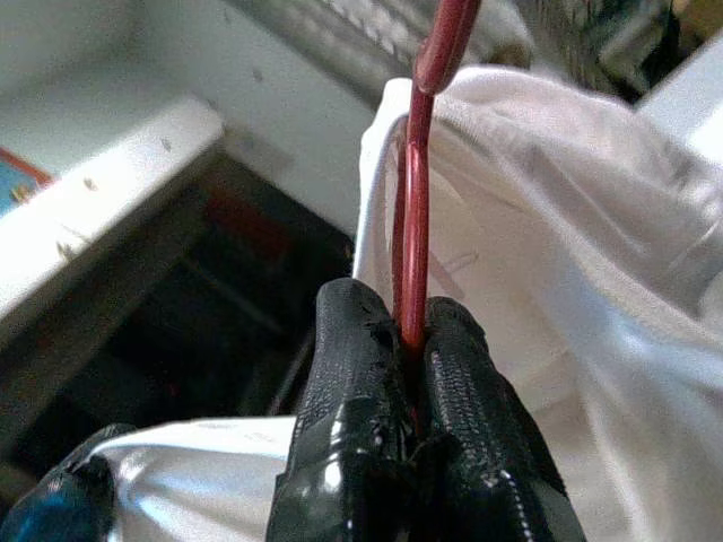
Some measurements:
Question: Looking at this photo, what's the depth of point (418, 303)? Roughly is fine. Spell it out.
Answer: Eight centimetres.

Question: Find the distance between point (440, 69) and the camera. Roughly is fine. Spell it out.
Answer: Nine centimetres.

Question: At what distance from the camera does point (411, 352) appear? Roughly is fine. Spell it out.
Answer: Eight centimetres.

Question: So which is further, point (476, 413) or point (423, 140)?
Answer: Point (423, 140).

